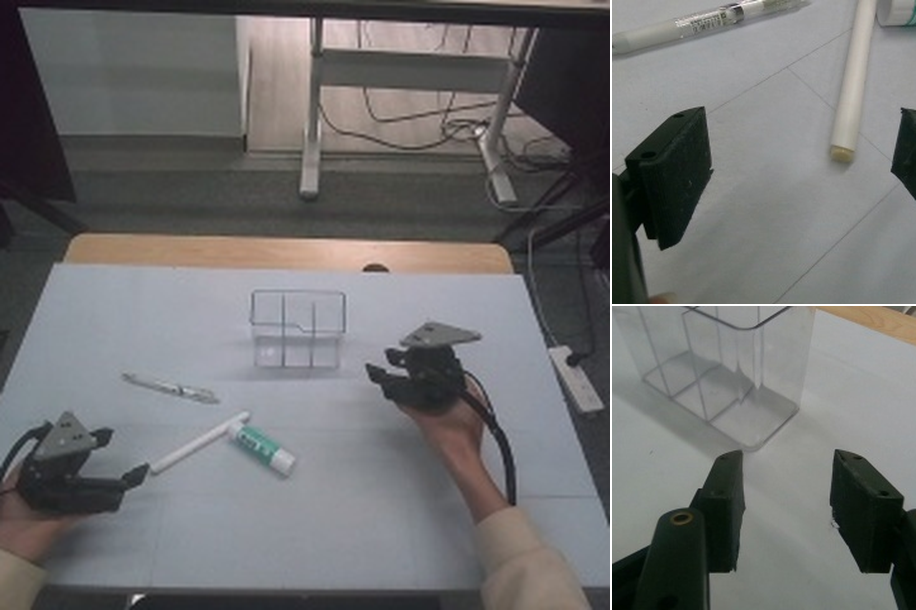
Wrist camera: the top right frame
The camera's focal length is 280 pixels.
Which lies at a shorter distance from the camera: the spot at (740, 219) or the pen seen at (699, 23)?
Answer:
the spot at (740, 219)
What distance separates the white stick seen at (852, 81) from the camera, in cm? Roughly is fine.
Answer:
15 centimetres
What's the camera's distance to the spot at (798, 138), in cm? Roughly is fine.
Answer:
14 centimetres
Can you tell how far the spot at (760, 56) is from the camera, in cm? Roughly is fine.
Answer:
17 centimetres
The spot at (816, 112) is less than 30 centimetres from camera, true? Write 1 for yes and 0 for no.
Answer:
1
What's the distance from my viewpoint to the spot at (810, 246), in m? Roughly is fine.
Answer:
0.12 metres
